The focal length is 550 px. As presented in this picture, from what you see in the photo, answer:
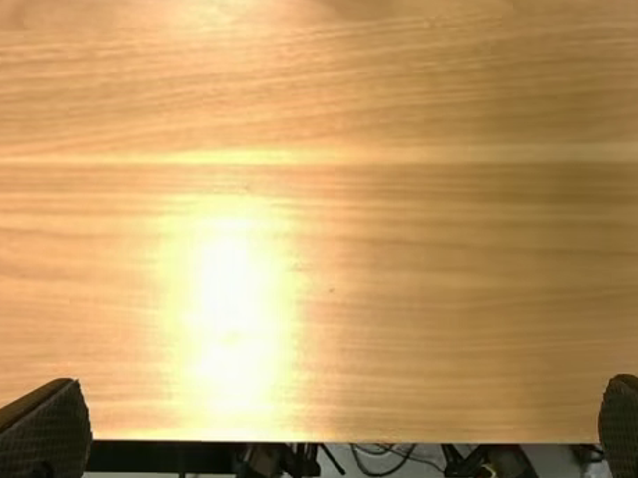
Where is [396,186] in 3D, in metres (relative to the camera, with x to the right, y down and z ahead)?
(0.047, -0.032, 0.328)

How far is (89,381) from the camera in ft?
1.149

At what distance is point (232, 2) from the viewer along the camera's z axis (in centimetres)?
32.4

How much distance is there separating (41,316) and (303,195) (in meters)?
0.183

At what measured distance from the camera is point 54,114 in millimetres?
337

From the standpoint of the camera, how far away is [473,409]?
336mm

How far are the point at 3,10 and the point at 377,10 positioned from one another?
228mm

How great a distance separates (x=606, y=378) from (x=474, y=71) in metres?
0.205

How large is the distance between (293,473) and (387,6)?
0.305 meters

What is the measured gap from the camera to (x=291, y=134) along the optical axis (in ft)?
1.079

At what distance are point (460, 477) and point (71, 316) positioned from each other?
0.909ft

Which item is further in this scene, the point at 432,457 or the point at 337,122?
the point at 432,457

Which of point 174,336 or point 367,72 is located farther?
point 174,336

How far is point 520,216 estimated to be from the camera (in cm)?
32.4

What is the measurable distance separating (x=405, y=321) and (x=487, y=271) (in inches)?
2.31

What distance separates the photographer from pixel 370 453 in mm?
360

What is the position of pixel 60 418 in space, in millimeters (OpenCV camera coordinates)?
(-35, 25, 76)

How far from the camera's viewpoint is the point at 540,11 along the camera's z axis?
314 millimetres

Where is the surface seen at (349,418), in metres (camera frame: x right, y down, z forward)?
(0.019, 0.112, 0.342)

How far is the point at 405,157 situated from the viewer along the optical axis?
32.6 centimetres
